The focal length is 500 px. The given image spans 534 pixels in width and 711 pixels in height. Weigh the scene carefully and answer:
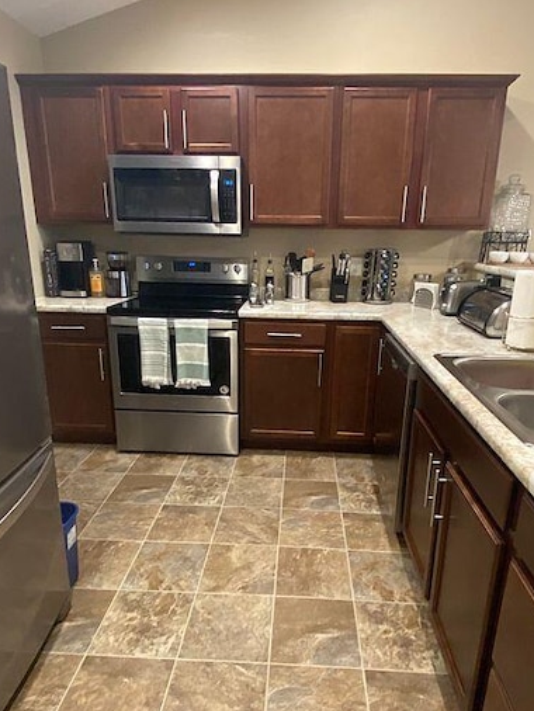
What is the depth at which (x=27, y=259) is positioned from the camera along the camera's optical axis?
4.99 ft

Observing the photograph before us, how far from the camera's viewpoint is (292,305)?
3.12 m

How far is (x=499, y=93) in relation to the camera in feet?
9.33

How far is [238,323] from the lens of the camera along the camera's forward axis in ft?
9.53

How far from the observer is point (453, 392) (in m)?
1.52

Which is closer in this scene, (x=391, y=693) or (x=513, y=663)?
(x=513, y=663)

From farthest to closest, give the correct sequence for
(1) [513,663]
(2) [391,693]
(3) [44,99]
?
(3) [44,99], (2) [391,693], (1) [513,663]

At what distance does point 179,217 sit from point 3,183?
170cm

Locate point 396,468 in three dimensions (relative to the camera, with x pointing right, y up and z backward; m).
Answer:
(0.58, -0.52, -2.23)

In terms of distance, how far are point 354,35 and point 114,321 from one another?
7.38 ft

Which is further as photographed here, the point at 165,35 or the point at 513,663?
the point at 165,35

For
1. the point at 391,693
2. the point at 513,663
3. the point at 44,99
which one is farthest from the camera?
the point at 44,99

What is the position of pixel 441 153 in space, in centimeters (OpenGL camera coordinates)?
(100, 114, -294)

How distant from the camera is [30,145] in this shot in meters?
3.09

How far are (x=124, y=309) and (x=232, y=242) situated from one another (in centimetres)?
93

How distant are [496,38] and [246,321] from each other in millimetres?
2253

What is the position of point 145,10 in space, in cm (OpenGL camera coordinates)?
(-75, 211, -324)

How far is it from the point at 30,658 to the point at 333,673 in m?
0.96

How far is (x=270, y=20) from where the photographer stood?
3.19 m

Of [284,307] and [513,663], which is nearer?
[513,663]

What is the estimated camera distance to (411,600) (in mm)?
1891

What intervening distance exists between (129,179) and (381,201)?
149 centimetres

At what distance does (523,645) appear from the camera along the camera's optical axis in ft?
3.28
